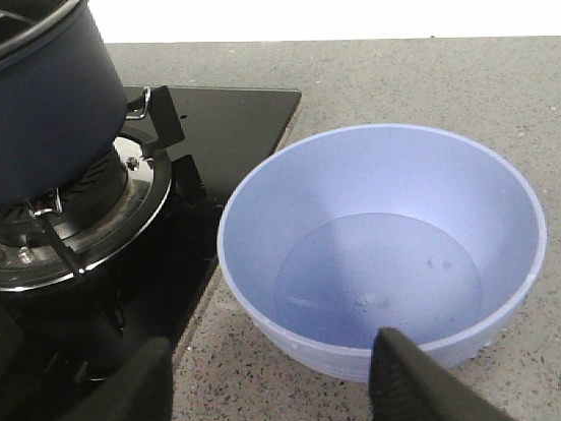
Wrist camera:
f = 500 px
**How far must the arm move sideways so the gripper is aligned with the pot at pixel (36, 101)?**
12.6 cm to the left

**Estimate the vertical offset, in the tool frame, from the end-effector axis to the pot at pixel (36, 101).**
4.3 cm up

**Along the gripper's forward direction, how far do the fingertips have left to the pot at pixel (36, 101)?**
18.1 cm

